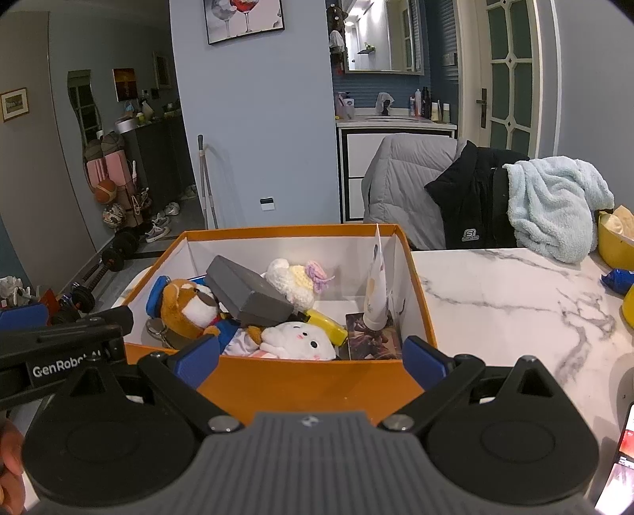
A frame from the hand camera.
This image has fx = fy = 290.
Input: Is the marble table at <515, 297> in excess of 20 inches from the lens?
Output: No.
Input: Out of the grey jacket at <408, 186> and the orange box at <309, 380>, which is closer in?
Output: orange box
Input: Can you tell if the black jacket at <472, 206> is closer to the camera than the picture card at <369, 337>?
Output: No.
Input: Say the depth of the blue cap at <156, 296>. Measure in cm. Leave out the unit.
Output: 26.5
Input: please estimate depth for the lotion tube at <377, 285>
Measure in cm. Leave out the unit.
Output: 29.5
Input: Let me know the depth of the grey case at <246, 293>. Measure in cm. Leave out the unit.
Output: 26.9
